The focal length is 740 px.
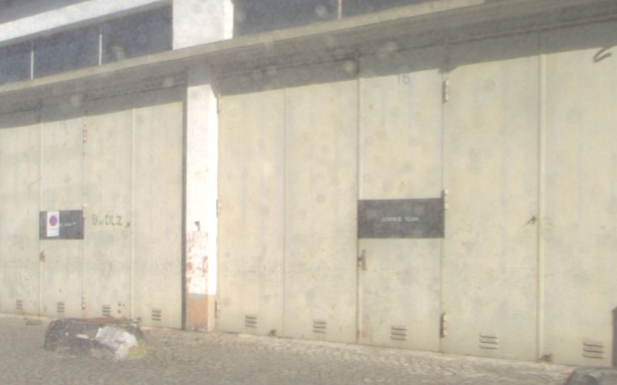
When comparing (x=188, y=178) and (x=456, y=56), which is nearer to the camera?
(x=456, y=56)

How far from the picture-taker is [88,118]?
1199 centimetres

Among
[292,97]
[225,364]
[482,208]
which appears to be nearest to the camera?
[225,364]

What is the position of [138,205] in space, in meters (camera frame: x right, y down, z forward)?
(-2.65, 0.19, 11.36)

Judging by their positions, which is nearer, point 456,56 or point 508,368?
point 508,368

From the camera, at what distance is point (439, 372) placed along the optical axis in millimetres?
8185

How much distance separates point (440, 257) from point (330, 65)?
280 centimetres

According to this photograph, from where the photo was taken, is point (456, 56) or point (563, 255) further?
point (456, 56)

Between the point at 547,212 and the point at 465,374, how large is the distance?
193 centimetres

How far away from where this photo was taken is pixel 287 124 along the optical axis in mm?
10134

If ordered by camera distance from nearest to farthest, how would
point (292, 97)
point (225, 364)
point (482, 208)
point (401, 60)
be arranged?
1. point (225, 364)
2. point (482, 208)
3. point (401, 60)
4. point (292, 97)

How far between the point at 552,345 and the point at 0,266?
9.38 meters

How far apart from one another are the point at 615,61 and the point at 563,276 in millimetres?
2221

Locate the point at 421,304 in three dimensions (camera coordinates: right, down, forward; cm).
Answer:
(133, 130, 914)

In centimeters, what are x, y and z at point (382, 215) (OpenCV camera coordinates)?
(88, 28, 940)

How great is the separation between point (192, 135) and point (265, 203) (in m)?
1.52

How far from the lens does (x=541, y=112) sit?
8.62 meters

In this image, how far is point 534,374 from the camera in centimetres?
810

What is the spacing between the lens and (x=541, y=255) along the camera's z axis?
8.55 metres

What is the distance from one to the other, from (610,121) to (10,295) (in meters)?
9.87

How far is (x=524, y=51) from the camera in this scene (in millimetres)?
8753

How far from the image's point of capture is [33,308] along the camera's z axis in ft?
40.7

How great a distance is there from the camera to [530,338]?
335 inches
